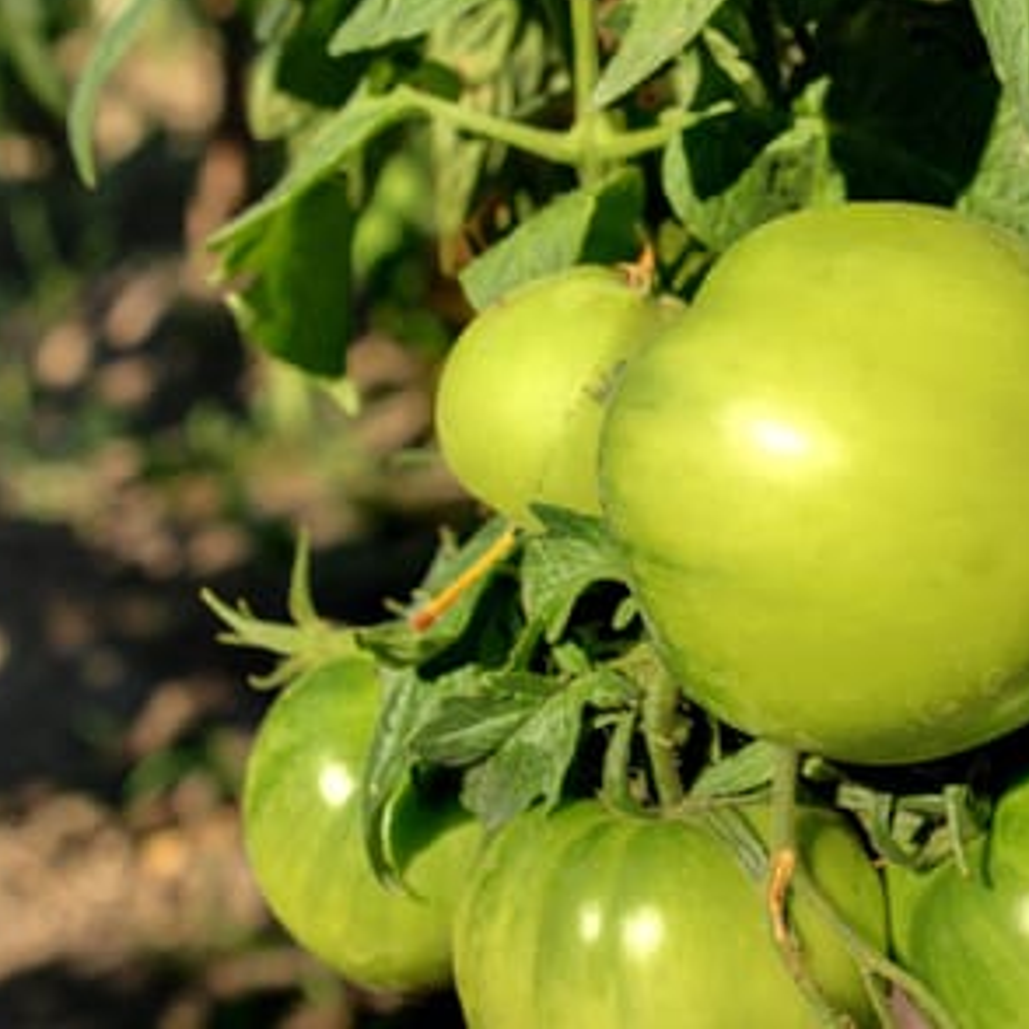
the tomato stem at 782,845_width:
0.4 cm
camera-to-green tomato at 876,484 distance:
54.8 cm
